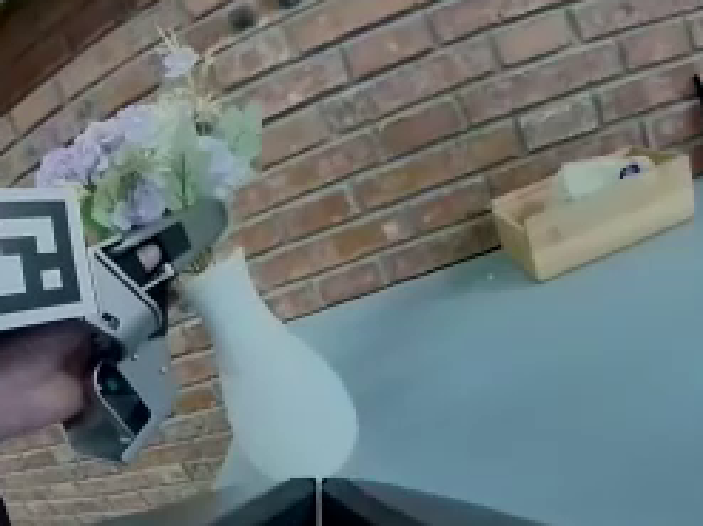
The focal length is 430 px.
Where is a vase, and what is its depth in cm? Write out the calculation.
Pixel: (288, 408)
Endpoints: (220, 383), (315, 352)
Span in pixels = sqrt((315 - 220)**2 + (383 - 352)**2) = 100 px
Physical span ~ 7.8 cm
Distance from the camera = focal length * physical span / span in pixels = 430 * 7.8 / 100 = 33.5 cm
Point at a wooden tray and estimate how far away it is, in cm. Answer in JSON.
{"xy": [547, 234], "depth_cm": 45.3}
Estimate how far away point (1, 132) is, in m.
0.635
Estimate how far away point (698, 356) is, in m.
0.279
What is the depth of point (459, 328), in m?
0.475
